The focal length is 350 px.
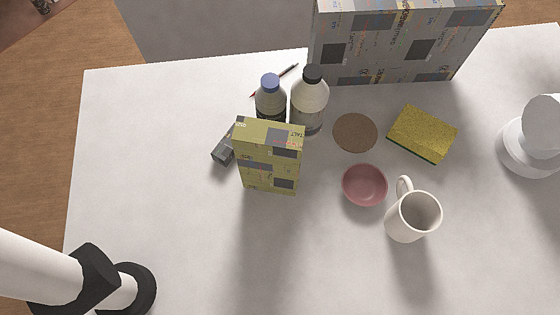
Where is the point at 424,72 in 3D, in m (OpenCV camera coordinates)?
(0.285, -0.168, 0.687)

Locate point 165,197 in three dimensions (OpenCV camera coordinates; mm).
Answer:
(-200, 71, 613)

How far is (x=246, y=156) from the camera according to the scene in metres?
0.492

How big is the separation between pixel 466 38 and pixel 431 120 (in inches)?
5.91

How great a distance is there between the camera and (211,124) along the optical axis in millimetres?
673

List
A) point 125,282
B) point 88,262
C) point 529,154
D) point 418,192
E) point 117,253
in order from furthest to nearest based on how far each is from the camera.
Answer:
point 529,154 > point 117,253 > point 418,192 > point 125,282 > point 88,262

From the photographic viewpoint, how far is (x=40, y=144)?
1685 mm

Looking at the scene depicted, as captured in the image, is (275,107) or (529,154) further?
(529,154)

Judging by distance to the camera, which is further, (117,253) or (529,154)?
(529,154)

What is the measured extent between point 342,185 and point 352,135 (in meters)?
0.112

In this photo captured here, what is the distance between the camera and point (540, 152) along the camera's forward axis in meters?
0.592

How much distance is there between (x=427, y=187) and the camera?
2.045 feet

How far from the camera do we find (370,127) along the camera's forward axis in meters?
0.668

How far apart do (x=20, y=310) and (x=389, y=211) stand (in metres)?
1.547

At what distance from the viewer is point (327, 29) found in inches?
22.28

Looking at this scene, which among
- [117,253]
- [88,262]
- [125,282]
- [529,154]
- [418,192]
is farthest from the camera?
[529,154]

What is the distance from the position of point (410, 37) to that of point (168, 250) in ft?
1.778

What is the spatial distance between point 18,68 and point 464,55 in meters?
2.150

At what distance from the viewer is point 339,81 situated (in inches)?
27.46

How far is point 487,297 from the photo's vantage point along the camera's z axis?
1.799 feet

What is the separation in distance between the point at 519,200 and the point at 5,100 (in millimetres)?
2200

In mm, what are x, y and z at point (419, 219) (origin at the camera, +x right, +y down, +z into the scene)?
(237, 105, 595)

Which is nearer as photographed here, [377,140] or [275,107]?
[275,107]
